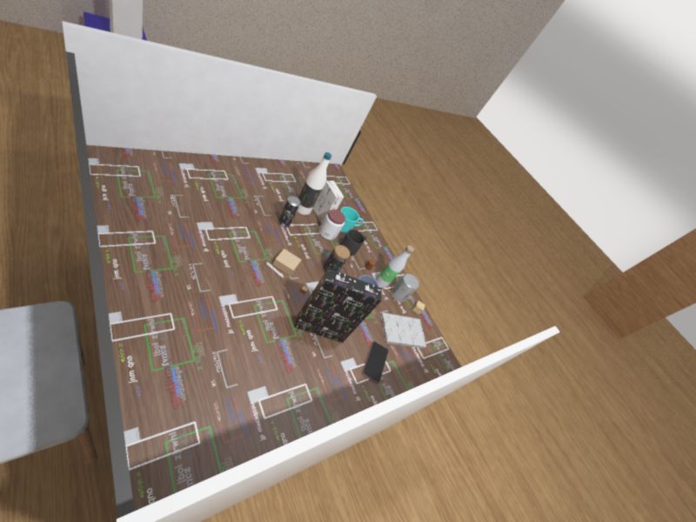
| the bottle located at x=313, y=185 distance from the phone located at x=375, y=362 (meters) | 0.7 |
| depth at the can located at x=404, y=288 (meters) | 1.4 |
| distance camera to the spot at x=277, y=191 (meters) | 1.6 |
